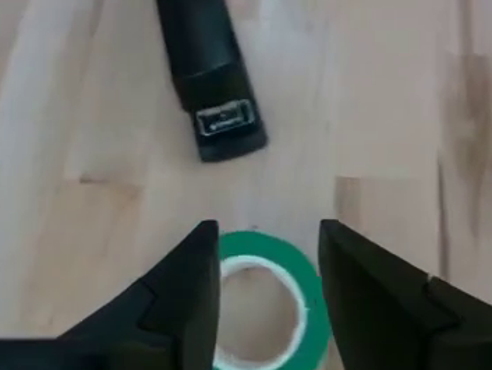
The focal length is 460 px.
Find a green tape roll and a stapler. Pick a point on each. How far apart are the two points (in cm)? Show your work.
Green tape roll: at (259, 317), depth ~ 18.8 cm
Stapler: at (200, 48), depth ~ 16.9 cm
Gap across the image ~ 10.9 cm
Depth gap = 18.8 - 16.9 = 1.9 cm
Distance = sqrt(gap across the image**2 + depth gap**2) = sqrt(10.9**2 + 1.9**2) = 11.1 cm
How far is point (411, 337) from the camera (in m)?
0.06
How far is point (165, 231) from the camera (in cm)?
20.5
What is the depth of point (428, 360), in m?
0.06
